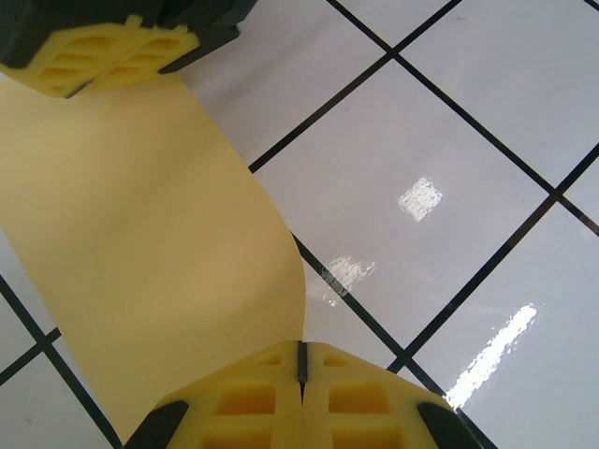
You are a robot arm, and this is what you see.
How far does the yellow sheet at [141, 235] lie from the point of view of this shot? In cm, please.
Roughly 15.3 centimeters.
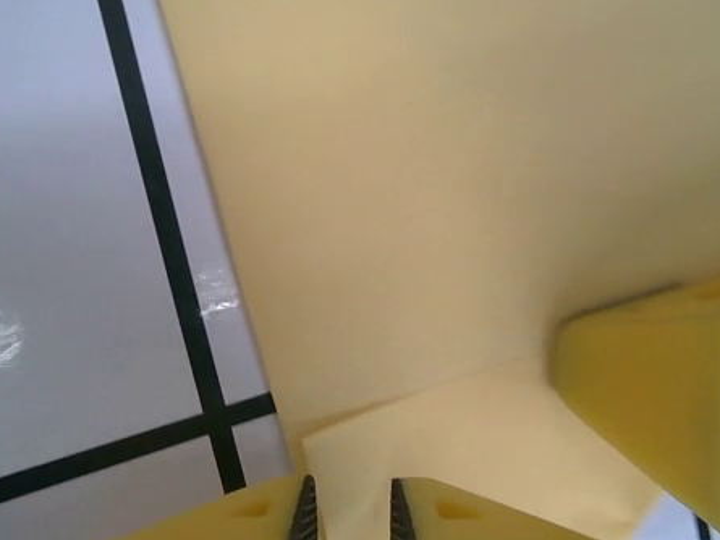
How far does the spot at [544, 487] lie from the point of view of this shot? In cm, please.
Roughly 13.3 centimeters.
